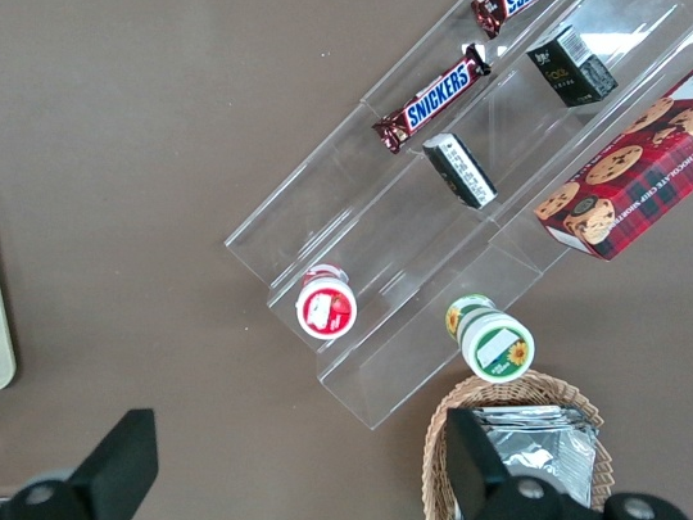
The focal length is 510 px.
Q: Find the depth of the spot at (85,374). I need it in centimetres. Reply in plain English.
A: The camera is 62.1 centimetres from the spot at (85,374).
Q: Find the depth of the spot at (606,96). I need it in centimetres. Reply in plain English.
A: The camera is 47.1 centimetres from the spot at (606,96).
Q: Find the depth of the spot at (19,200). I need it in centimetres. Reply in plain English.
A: The camera is 57.2 centimetres from the spot at (19,200).
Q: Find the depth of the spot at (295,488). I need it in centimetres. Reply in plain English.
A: The camera is 65.9 centimetres from the spot at (295,488).
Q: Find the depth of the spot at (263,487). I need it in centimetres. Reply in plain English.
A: The camera is 65.7 centimetres from the spot at (263,487).
